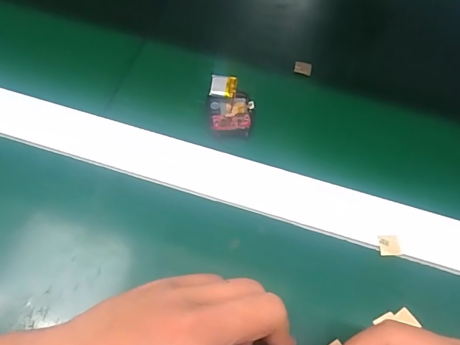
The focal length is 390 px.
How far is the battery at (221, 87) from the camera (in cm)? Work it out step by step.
Edges: (210, 84), (236, 87)
Real size: about 2.2 cm
Size in the image = sqrt((236 - 210)^2 + (87 - 84)^2) = 26 px
Distance = focal length * real size / size in the image = 390 * 2.2 / 26 = 33.0 cm
